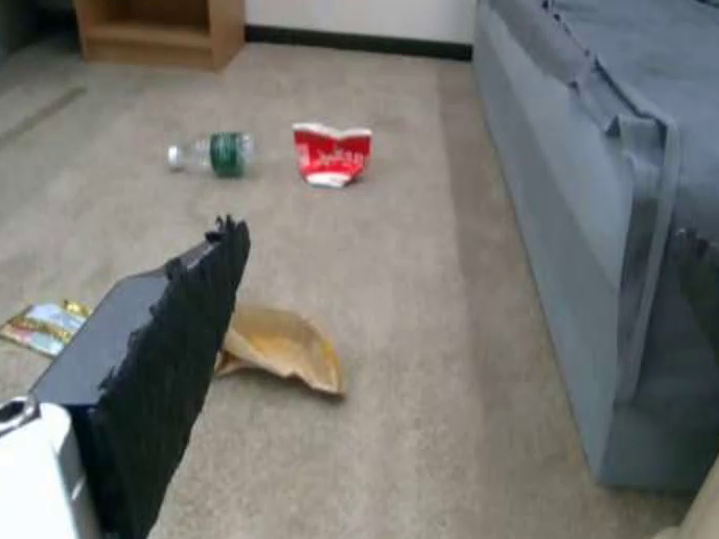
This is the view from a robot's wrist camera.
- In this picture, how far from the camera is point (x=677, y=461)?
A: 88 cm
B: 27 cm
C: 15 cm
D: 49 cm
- D
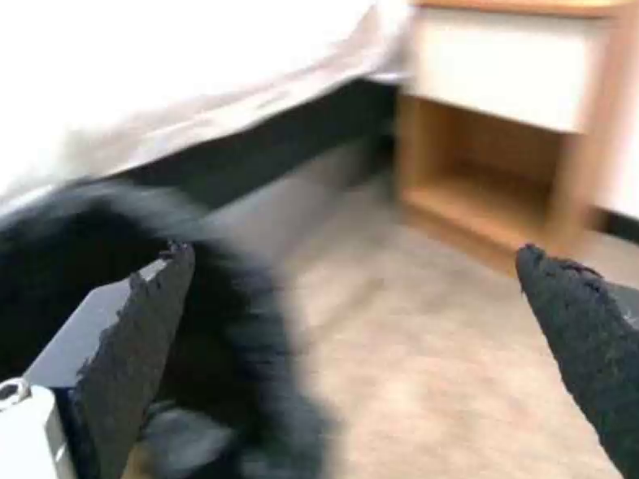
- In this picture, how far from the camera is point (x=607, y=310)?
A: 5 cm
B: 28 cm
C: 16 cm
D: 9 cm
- D
